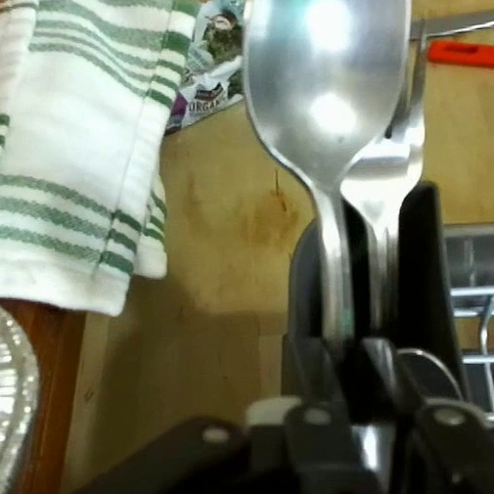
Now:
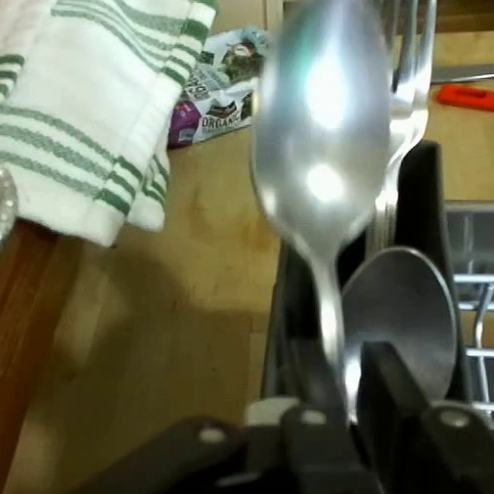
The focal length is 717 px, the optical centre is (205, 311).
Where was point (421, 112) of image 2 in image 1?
[417, 161]
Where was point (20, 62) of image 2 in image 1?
[5, 121]
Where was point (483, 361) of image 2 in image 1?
[489, 367]
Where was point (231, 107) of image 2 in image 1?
[217, 89]
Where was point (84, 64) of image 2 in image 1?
[69, 107]
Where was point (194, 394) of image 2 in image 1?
[209, 405]
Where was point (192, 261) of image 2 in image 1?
[193, 261]
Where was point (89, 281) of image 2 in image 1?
hidden
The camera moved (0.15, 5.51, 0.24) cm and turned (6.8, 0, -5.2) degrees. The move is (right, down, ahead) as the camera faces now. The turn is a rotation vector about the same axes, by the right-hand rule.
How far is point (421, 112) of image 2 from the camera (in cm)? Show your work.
Match in image 1: (417, 161)
Lens distortion: small
Corrected for the turn = (417, 161) rotated by (-6.8, 0, 5.2) degrees = (422, 267)
Disparity in y = 267 − 112 = 155 px
Pixels from centre = 267 − 311 = -44 px
Depth = (focal length × move down − pixels from centre × move ahead) ÷ disparity = (717 × 5.51 − (-44) × 0.24) ÷ 155 = (3950.67 − (-10.56)) ÷ 155 = 3961.23 ÷ 155 = 25.6 cm
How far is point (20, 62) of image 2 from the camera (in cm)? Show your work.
Match in image 1: (5, 121)
Lens distortion: small
Corrected for the turn = (5, 121) rotated by (-6.8, 0, 5.2) degrees = (24, 193)
Disparity in y = 193 − 62 = 131 px
Pixels from centre = 193 − 311 = -118 px
Depth = (focal length × move down − pixels from centre × move ahead) ÷ disparity = (717 × 5.51 − (-118) × 0.24) ÷ 131 = (3950.67 − (-28.32)) ÷ 131 = 3978.99 ÷ 131 = 30.4 cm
